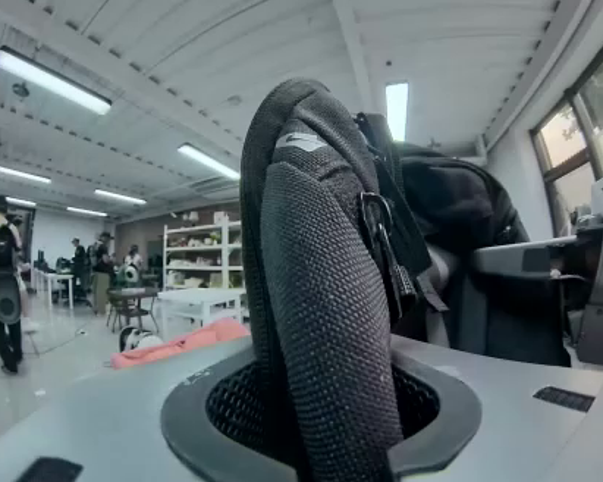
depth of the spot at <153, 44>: 1302 millimeters
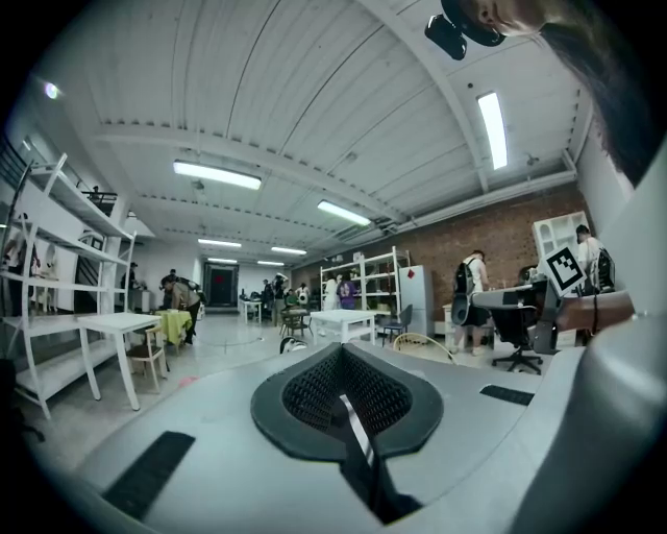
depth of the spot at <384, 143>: 1714 millimeters
